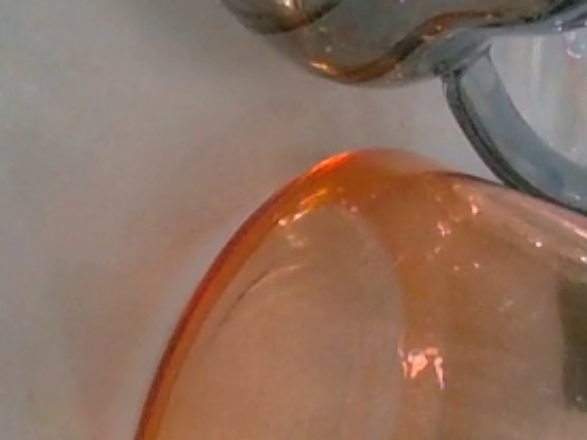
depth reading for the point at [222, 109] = 12.4cm
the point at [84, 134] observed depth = 10.3cm
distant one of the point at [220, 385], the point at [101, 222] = The point at [220, 385]
